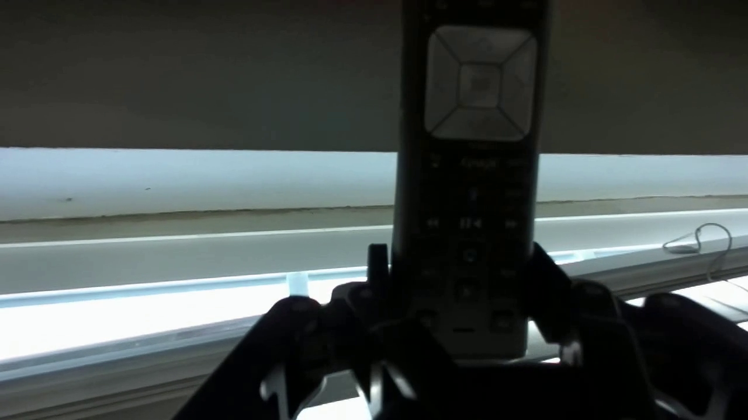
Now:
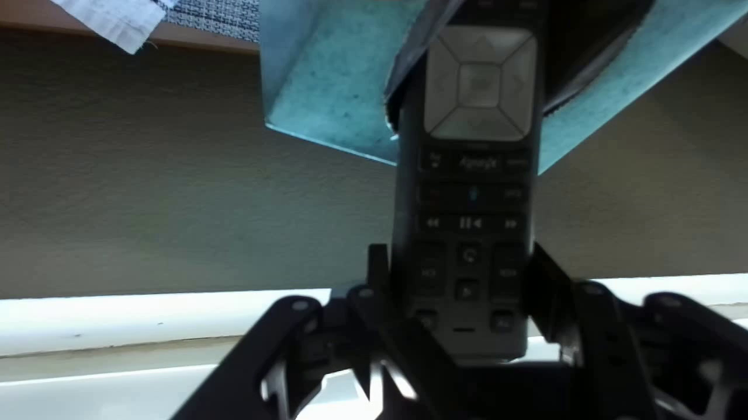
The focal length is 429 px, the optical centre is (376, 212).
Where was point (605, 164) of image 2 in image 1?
[584, 52]
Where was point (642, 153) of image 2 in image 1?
[622, 43]
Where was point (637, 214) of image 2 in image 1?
[612, 99]
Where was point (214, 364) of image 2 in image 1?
[203, 234]
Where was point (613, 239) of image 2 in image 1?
[586, 119]
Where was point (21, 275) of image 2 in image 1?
[8, 129]
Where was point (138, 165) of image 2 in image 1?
[114, 36]
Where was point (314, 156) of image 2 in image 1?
[292, 34]
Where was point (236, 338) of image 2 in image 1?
[223, 211]
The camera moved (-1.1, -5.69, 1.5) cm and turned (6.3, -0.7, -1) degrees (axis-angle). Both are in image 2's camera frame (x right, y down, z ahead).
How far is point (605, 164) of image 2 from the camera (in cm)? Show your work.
Same point in image 1: (584, 52)
Lens distortion: small
With the camera's turn undone = (584, 52) rotated by (-6.3, 0.7, 1) degrees = (586, 107)
Parallax in y = 107 - 164 = -57 px
Pixels from centre = 107 - 212 = -105 px
Depth = (focal length · move down - pixels from centre · move ahead) / parallax = (429 · (-5.69) - (-105) · 1.5) / (-57) = (-2441.01 - (-157.5)) / (-57) = -2283.51 / (-57) = 40.1 cm
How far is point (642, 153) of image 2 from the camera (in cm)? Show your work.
Same point in image 1: (622, 43)
Lens distortion: small
With the camera's turn undone = (622, 43) rotated by (-6.3, 0.7, 1) degrees = (623, 99)
Parallax in y = 99 - 153 = -54 px
Pixels from centre = 99 - 212 = -113 px
Depth = (focal length · move down - pixels from centre · move ahead) / parallax = (429 · (-5.69) - (-113) · 1.5) / (-54) = (-2441.01 - (-169.5)) / (-54) = -2271.51 / (-54) = 42.1 cm
